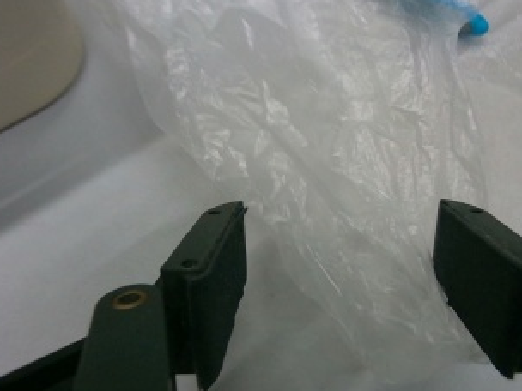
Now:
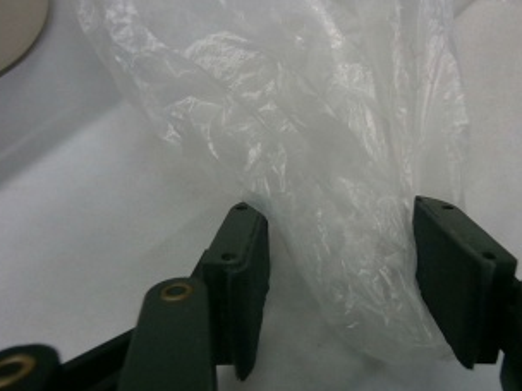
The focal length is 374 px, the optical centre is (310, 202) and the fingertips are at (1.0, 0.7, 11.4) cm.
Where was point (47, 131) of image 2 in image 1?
[70, 170]
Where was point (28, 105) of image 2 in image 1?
[53, 145]
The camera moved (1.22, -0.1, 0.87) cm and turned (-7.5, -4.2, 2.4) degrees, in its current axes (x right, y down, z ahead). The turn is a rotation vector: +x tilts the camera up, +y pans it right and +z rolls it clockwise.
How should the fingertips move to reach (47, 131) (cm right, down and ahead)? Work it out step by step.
Match in image 1: (70, 170)
Lens distortion: small
Corrected for the turn = (70, 170) rotated by (7.5, 4.2, -2.4) degrees = (101, 132)
Disparity in x = 101 − 47 = 54 px
Pixels from centre = 101 − 310 = -209 px
Depth = (focal length × move right − pixels from centre × move ahead) / disparity = (374 × 1.22 − (-209) × 0.87) / 54 = (456.28 − (-181.83)) / 54 = 638.11 / 54 = 11.8 cm
Right of the camera = (x − centre x) × depth / focal length = (47 − 310) × 11.8 / 374 = -8.3 cm
Down from the camera = (y − centre y) × depth / focal length = (131 − 202) × 11.8 / 374 = -2.2 cm
Offset = (right, down, depth) − fingertips = (-8.3, -2.2, 11.8) − (1.0, 0.7, 11.4) = (-9.3, -2.9, 0.4) cm
Between the fingers? no
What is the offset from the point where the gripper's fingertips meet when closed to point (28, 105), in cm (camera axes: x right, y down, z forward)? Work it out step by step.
Match in image 1: (53, 145)
Lens distortion: small
Corrected for the turn = (53, 145) rotated by (7.5, 4.2, -2.4) degrees = (82, 108)
Disparity in x = 82 − 28 = 54 px
Pixels from centre = 82 − 310 = -228 px
Depth = (focal length × move right − pixels from centre × move ahead) / disparity = (374 × 1.22 − (-228) × 0.87) / 54 = (456.28 − (-198.36)) / 54 = 654.64 / 54 = 12.1 cm
Right of the camera = (x − centre x) × depth / focal length = (28 − 310) × 12.1 / 374 = -9.1 cm
Down from the camera = (y − centre y) × depth / focal length = (105 − 202) × 12.1 / 374 = -3.1 cm
Offset = (right, down, depth) − fingertips = (-9.1, -3.1, 12.1) − (1.0, 0.7, 11.4) = (-10.1, -3.8, 0.7) cm
Between the fingers? no
